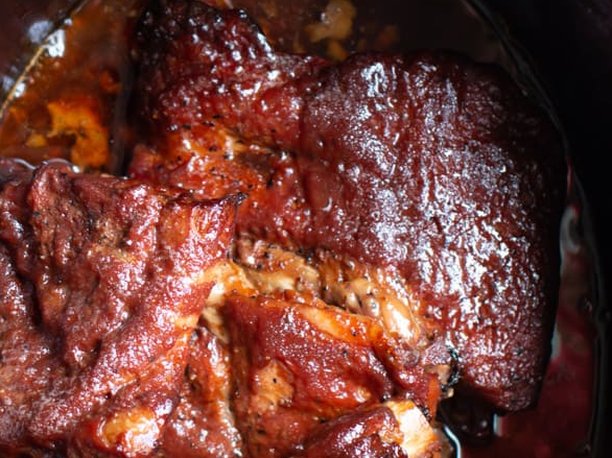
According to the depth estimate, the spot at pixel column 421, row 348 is 20.2 in from the camera.
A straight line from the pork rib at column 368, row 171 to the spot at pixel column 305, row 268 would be 1.3 in long.
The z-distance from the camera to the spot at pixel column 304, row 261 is 20.6 in.
